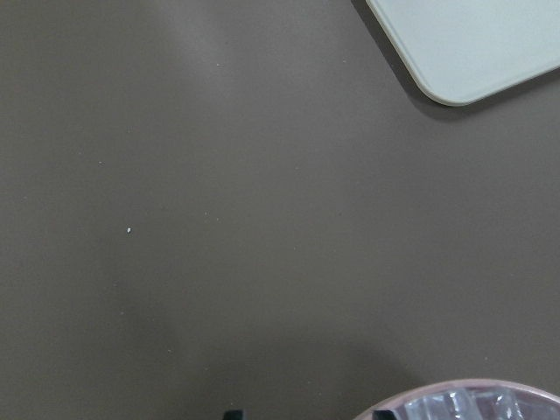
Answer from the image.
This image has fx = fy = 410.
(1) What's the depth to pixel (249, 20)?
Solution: Close to 36.3 cm.
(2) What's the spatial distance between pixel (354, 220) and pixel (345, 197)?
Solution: approx 2.0 cm
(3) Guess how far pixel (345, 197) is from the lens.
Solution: Pixel (345, 197) sits about 32.1 cm away.
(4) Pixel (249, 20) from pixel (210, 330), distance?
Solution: I get 26.7 cm.
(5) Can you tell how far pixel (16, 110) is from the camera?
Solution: Roughly 32.6 cm from the viewpoint.
